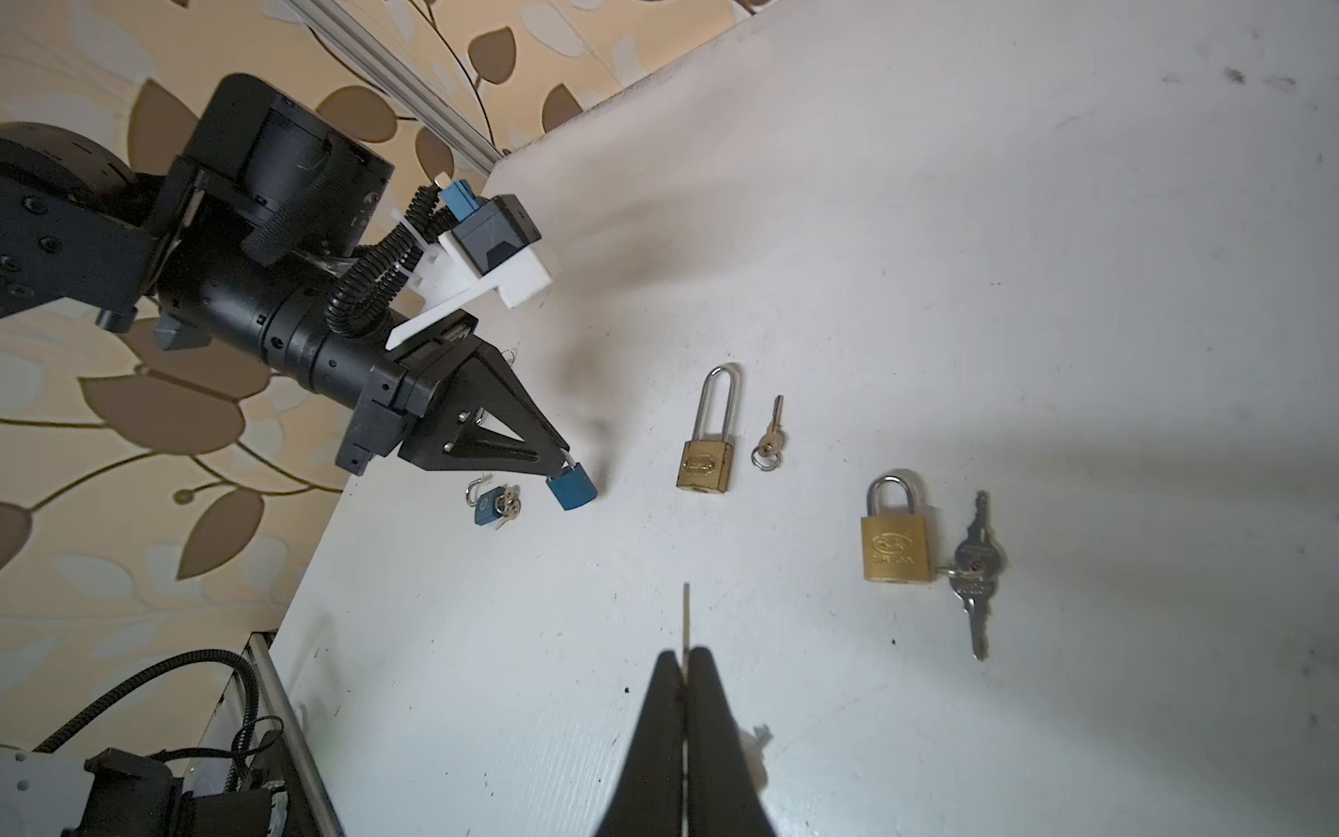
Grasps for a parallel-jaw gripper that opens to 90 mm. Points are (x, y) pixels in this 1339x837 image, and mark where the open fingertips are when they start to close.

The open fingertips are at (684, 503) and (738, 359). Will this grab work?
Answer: Yes

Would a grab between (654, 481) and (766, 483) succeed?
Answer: Yes

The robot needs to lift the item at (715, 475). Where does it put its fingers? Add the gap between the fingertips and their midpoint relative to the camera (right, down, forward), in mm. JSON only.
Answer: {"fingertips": [[669, 457], [755, 437]], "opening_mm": 60, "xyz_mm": [14, 23, 274]}

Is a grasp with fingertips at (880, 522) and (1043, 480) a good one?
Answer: No

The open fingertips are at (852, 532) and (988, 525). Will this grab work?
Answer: Yes

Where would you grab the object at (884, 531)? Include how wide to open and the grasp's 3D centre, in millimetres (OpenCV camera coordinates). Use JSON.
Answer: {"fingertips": [[848, 595], [954, 486]], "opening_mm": 61, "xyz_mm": [89, 53, 196]}

